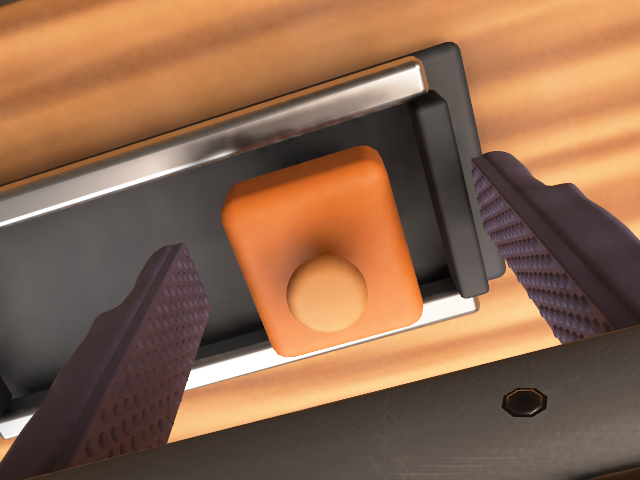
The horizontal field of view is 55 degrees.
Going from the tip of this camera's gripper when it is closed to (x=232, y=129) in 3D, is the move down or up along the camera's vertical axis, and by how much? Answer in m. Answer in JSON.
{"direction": "up", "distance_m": 0.033}

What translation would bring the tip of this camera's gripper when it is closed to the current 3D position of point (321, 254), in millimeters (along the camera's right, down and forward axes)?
(-4, 5, -8)

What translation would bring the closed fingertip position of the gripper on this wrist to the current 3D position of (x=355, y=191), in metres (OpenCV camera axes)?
(0.005, -0.012, -0.016)

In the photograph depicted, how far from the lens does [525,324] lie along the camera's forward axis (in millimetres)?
253

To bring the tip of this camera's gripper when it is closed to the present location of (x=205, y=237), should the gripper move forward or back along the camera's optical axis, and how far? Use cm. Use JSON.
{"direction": "forward", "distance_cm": 3.7}

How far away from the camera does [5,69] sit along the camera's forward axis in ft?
0.687

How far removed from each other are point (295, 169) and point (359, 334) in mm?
54

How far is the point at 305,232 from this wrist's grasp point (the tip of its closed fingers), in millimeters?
14

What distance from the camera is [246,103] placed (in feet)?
0.706

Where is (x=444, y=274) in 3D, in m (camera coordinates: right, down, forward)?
(0.047, 0.013, 0.230)

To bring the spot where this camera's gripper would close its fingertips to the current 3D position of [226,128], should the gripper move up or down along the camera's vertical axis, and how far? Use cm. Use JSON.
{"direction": "up", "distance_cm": 3.3}

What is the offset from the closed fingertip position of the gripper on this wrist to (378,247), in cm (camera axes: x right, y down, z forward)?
(1.2, 0.3, -0.9)

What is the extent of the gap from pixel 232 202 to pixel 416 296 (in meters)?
0.062

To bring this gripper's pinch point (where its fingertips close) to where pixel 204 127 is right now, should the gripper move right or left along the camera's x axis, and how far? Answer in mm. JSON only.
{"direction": "left", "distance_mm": 40}

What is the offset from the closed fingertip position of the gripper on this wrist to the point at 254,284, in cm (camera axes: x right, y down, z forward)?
(-2.4, 1.4, -0.4)

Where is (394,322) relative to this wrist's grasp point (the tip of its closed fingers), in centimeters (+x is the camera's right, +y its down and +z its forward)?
(1.8, 2.6, 0.1)

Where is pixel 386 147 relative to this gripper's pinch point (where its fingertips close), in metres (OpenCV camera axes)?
(0.018, -0.031, 0.024)

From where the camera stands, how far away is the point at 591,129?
0.724ft

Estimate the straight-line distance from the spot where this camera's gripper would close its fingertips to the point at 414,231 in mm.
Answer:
48

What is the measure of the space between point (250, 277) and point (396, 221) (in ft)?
0.150
